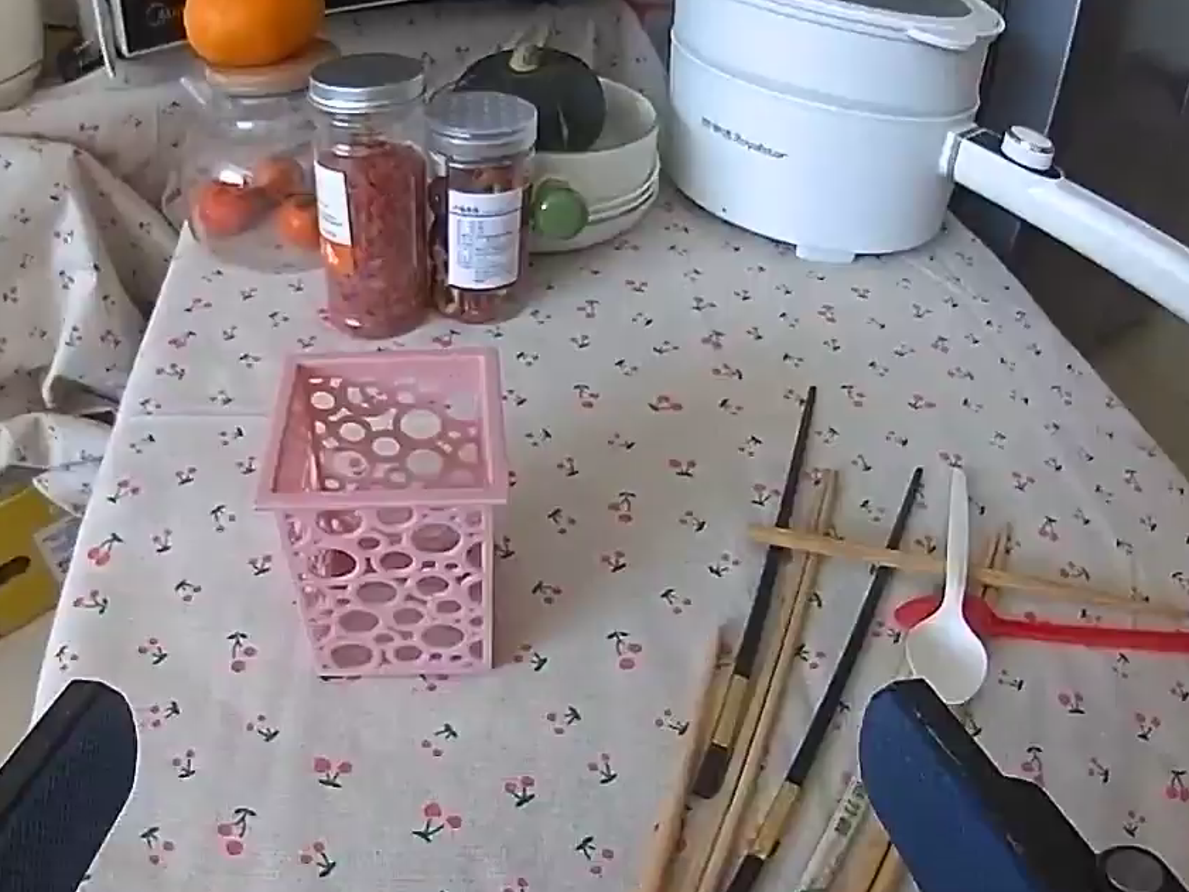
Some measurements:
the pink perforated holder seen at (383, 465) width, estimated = 7 centimetres
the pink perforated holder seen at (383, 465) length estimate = 12 centimetres
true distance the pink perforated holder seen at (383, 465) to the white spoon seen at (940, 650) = 24 centimetres
